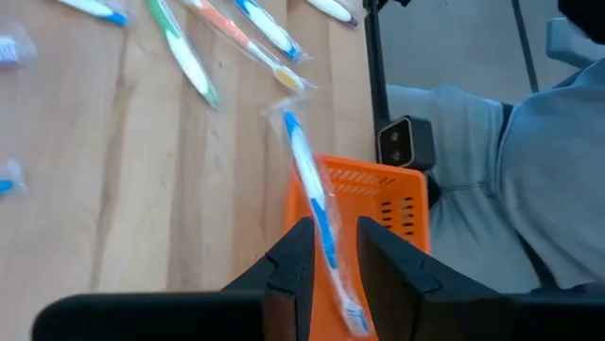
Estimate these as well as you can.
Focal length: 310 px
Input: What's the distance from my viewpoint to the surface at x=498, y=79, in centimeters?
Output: 169.5 centimeters
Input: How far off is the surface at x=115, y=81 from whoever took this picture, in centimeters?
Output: 23.6 centimeters
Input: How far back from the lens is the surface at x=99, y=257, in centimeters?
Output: 20.5 centimeters
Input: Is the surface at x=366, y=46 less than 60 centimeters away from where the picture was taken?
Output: yes
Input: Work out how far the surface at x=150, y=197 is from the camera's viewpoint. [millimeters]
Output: 224 millimeters
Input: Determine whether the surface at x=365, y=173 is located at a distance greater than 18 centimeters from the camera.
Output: yes
